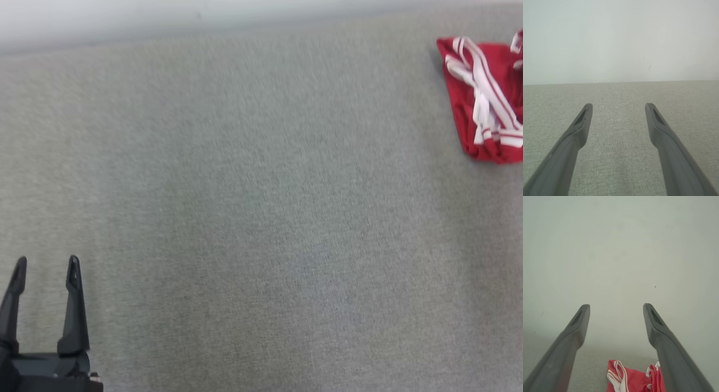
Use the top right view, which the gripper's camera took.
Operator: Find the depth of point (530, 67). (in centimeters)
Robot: 47.6 cm
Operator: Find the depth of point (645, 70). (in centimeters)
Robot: 57.5 cm
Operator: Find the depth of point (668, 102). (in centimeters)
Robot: 30.0 cm
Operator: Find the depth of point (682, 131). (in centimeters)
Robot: 22.3 cm
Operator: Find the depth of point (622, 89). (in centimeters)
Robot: 35.1 cm
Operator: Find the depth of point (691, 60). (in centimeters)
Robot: 59.5 cm
